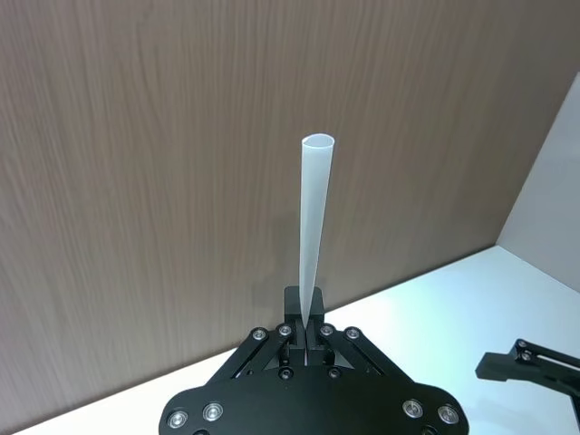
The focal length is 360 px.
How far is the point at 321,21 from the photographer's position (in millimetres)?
303

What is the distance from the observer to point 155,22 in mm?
243

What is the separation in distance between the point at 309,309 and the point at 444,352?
0.434 m

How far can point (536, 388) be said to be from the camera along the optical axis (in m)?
0.470

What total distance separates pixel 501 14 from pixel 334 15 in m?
0.231

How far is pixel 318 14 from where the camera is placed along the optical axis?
0.982ft

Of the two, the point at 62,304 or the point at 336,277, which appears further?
the point at 336,277

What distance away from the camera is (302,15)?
0.293m

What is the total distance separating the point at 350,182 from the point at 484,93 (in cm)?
22.5

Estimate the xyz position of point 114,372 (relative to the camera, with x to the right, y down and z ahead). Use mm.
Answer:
(-192, 168, 389)

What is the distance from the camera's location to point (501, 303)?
0.615 metres

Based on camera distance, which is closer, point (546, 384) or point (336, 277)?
point (546, 384)

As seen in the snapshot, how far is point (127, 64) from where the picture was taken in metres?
0.248

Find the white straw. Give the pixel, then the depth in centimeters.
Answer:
(314, 227), 12.9 centimeters

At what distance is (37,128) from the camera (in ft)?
0.785

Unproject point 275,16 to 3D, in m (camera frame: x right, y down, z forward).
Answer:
(-0.011, -0.161, 0.282)

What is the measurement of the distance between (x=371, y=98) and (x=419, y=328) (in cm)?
35.4

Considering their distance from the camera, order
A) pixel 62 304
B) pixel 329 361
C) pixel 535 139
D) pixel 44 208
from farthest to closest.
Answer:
pixel 535 139
pixel 62 304
pixel 44 208
pixel 329 361
